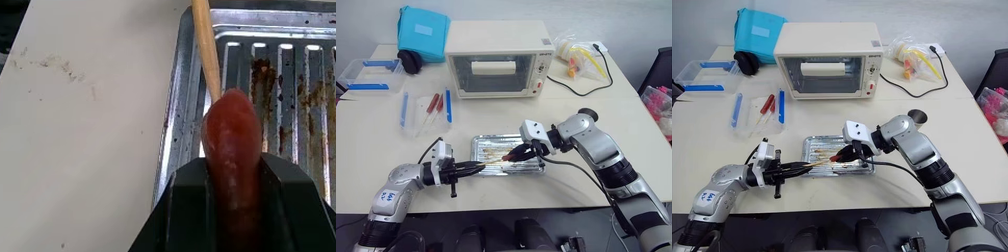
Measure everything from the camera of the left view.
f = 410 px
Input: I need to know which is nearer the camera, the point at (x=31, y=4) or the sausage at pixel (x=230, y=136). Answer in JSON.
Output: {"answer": "sausage at pixel (x=230, y=136)"}
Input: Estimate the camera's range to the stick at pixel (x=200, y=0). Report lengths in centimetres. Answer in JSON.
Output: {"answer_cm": 12.7}
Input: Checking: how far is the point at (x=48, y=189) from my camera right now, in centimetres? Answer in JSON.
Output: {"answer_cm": 17.7}
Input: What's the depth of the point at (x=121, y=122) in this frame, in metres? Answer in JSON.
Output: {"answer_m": 0.189}
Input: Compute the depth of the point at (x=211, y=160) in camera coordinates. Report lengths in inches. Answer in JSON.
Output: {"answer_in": 3.3}
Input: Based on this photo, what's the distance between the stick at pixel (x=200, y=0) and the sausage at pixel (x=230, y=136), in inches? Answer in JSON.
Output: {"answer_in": 2.3}
